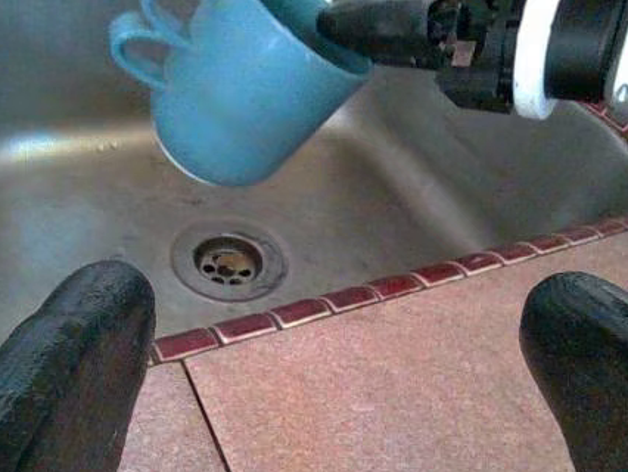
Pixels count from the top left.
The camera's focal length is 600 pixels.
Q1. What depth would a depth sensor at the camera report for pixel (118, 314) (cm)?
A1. ~8.4 cm

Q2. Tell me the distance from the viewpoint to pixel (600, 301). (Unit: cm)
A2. ~8.8 cm

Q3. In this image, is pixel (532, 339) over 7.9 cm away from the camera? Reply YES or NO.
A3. YES

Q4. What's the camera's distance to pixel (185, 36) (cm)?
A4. ~25.8 cm

